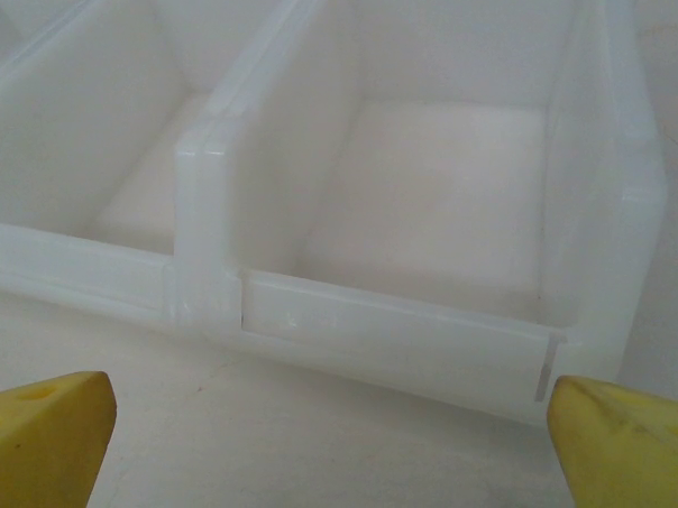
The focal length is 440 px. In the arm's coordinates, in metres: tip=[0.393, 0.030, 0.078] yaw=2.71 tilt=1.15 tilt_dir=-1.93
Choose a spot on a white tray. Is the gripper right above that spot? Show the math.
White tray: at (395, 330)
Where the gripper would land: (361, 463)
Gap right in the picture ~ 0.016 m
Gap up in the picture ~ 0.024 m
Picture right, in the arm's axes = (cos(yaw), sin(yaw)) = (cos(2.71), sin(2.71)) = (-0.908, 0.418)
Picture up, in the arm's axes = (-sin(yaw), cos(yaw)) = (-0.418, -0.908)
Move = gap right * picture right + gap up * picture up = 0.016 * (-0.908, 0.418) + 0.024 * (-0.418, -0.908) = (-0.025, -0.015) m
New position = tip + move = (0.393, 0.030) + (-0.025, -0.015) = (0.368, 0.015) m
Length of the move = sqrt((-0.025)**2 + (-0.015)**2) = 0.029 m
Lined up (within 0.02 m)? 0.029 >= 0.02, so no
